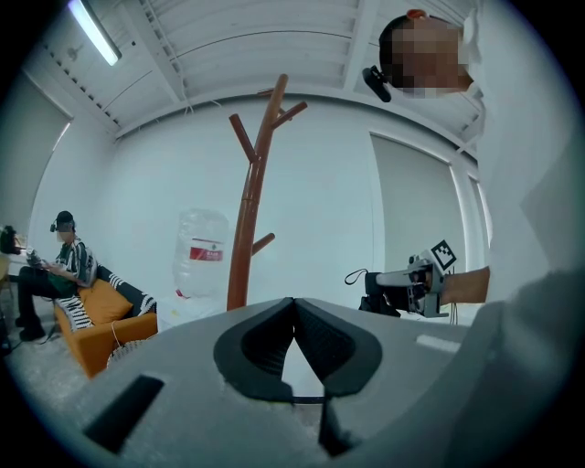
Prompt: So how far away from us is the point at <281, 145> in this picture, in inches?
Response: approx. 41.1 inches

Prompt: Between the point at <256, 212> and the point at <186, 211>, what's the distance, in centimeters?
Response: approx. 60.9 centimeters

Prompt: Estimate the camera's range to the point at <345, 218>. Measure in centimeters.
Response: approx. 91.5 centimeters

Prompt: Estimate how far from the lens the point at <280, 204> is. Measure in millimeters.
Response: approx. 927 millimeters

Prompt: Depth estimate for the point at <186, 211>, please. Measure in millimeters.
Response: approx. 599 millimeters

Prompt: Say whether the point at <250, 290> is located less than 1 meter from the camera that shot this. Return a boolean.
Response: true

